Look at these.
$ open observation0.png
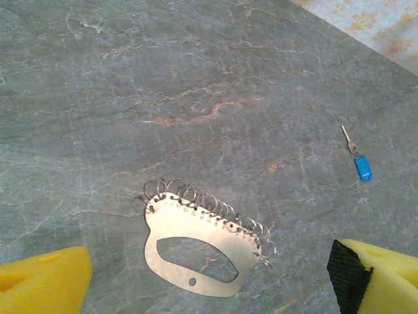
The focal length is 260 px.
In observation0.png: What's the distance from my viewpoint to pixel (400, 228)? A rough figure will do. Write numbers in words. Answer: Forty-seven centimetres.
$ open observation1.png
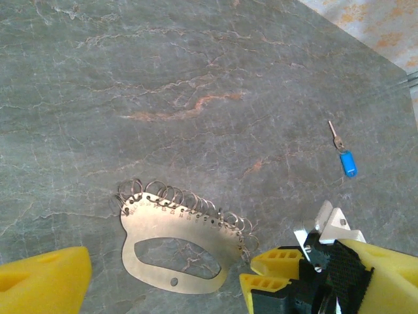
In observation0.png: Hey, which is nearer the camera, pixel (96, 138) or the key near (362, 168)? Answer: Pixel (96, 138).
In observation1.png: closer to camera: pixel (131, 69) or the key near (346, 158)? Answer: Pixel (131, 69).
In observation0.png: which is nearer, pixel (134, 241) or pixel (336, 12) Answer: Pixel (134, 241).
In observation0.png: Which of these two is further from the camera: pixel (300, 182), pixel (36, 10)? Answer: Pixel (300, 182).
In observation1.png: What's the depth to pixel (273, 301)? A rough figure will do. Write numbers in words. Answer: Twenty-two centimetres.
